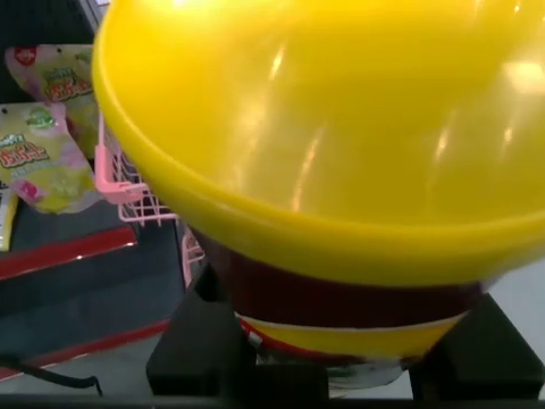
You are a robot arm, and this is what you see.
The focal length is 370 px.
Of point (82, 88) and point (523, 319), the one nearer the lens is point (82, 88).
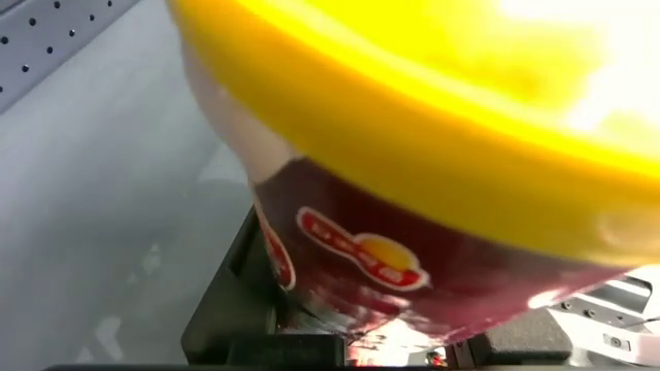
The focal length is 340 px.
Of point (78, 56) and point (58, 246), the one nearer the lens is point (58, 246).
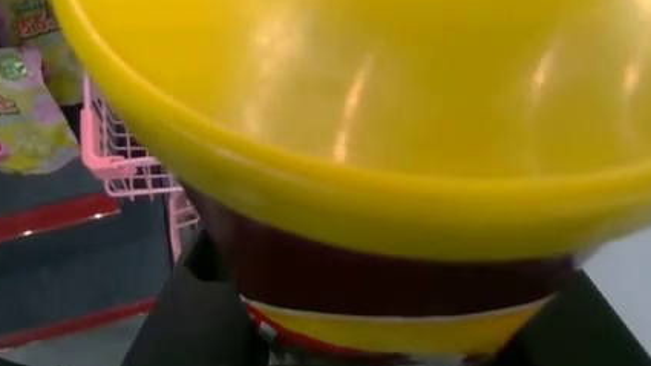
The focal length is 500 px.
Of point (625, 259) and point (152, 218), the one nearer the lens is point (152, 218).
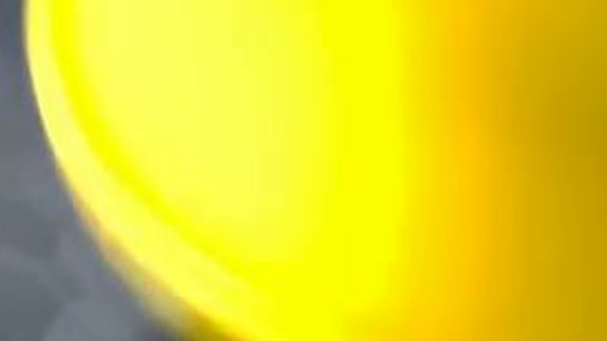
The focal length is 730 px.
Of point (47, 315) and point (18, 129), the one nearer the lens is point (47, 315).
